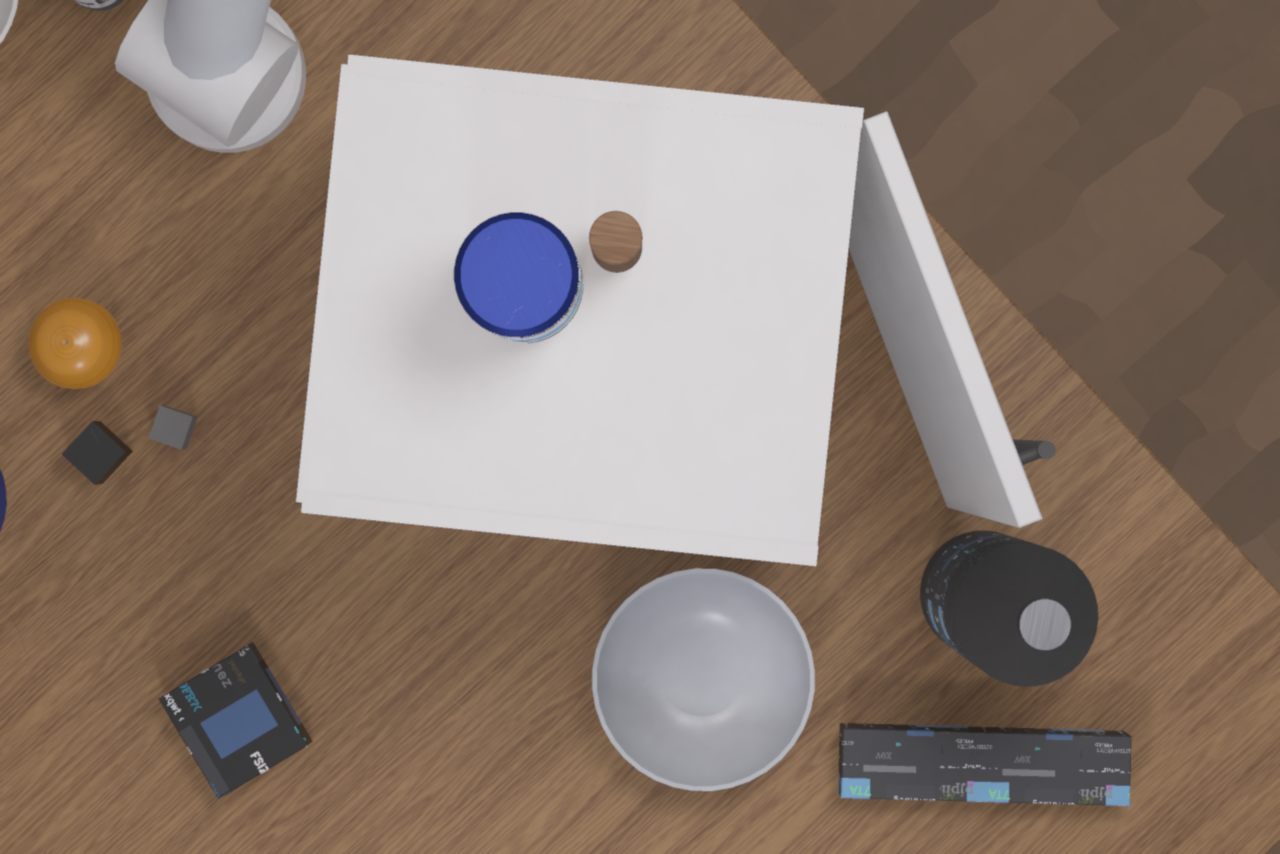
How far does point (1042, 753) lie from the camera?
1990mm

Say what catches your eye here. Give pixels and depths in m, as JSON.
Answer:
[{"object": "bowl", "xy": [703, 679], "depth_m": 2.022}, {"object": "box", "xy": [235, 720], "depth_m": 1.998}]

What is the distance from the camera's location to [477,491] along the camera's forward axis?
1639mm

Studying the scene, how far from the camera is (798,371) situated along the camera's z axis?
1639 millimetres

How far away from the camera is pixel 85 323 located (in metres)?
1.971

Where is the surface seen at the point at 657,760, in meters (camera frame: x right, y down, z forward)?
(0.012, 0.229, 1.996)

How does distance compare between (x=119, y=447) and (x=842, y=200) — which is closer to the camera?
(x=842, y=200)

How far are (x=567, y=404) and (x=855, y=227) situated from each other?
0.355 meters

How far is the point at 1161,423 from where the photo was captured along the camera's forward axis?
2.811m

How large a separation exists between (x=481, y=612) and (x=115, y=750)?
0.896 ft

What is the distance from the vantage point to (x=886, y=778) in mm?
1990

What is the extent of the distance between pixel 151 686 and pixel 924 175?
1.085 m

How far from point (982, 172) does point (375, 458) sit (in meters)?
1.294

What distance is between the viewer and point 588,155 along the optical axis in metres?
1.638

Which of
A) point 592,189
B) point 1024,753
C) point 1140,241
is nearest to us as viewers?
point 592,189

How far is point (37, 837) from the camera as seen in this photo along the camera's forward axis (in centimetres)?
202.6

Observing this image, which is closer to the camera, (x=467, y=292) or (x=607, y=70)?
(x=467, y=292)

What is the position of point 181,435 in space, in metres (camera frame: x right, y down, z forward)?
(-0.316, 0.006, 2.001)
